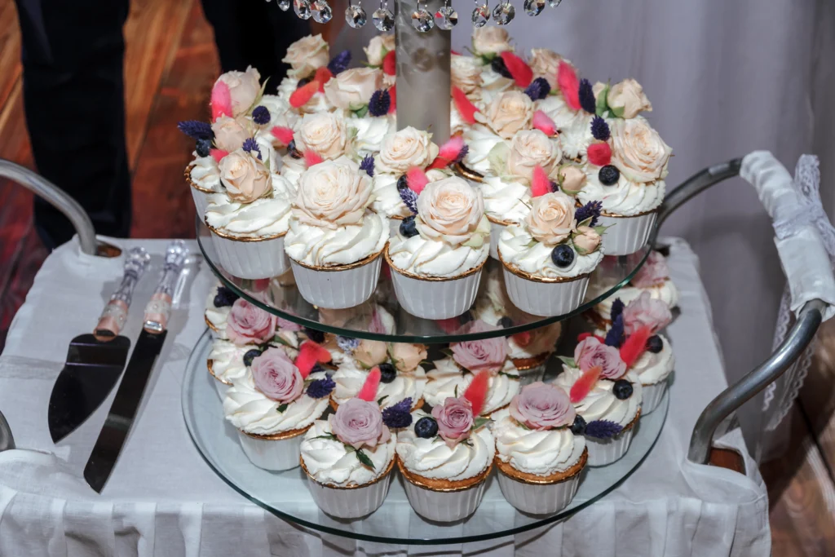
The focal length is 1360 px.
From this photo, how wide is the cupcake at (336, 236)? Tell me briefly. Answer: The cupcake at (336, 236) is roughly 6.9 centimetres across.
Sanity check: how long is the white frosting swirl at (267, 408) really? Tell me briefly. Answer: The longest side of the white frosting swirl at (267, 408) is approximately 7.5 centimetres.
What does the cupcake at (336, 236) measure lengthwise? Tell me briefly. Answer: Physically, the cupcake at (336, 236) is about 10.1 centimetres in length.
Please report the distance between the lens and the white frosting swirl at (267, 408). Tell me briefly. Answer: The camera sees the white frosting swirl at (267, 408) at a depth of 100.7 centimetres.
